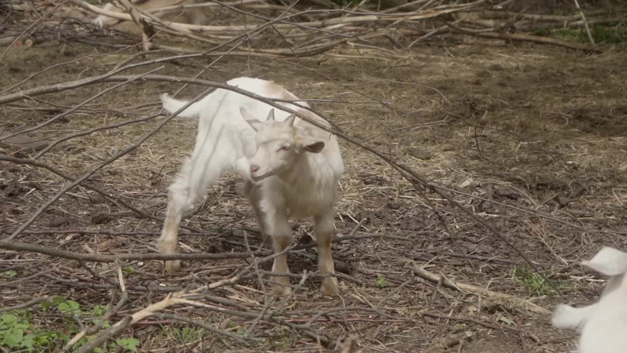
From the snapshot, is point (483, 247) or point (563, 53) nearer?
point (483, 247)

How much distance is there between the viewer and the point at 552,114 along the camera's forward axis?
691cm

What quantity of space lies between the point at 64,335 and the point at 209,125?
156 cm

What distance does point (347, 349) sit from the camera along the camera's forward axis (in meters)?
3.25

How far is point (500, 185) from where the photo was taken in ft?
18.0

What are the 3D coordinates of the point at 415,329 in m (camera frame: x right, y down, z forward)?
(0.49, 0.74, 3.72)

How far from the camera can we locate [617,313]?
3.04 meters

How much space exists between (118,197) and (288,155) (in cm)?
125

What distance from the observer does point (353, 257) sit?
4527 mm

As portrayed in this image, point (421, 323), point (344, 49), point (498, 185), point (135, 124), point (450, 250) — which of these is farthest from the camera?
point (344, 49)

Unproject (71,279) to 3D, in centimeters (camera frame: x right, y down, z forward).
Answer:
(-120, 51, 382)

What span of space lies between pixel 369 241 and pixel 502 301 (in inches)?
39.8

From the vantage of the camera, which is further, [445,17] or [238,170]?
[445,17]

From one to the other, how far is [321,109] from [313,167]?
3155 millimetres

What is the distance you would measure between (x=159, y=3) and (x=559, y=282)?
239 inches

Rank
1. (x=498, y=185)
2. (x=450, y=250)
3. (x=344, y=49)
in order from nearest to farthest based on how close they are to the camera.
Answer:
(x=450, y=250)
(x=498, y=185)
(x=344, y=49)

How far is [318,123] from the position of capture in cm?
361

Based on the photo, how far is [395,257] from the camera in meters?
4.46

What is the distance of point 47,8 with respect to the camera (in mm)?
9164

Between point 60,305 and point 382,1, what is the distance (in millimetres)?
7200

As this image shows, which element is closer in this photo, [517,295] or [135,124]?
[517,295]

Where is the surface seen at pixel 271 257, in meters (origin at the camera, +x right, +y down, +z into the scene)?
(-0.20, 0.38, 3.59)

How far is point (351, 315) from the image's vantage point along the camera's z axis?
3.80m
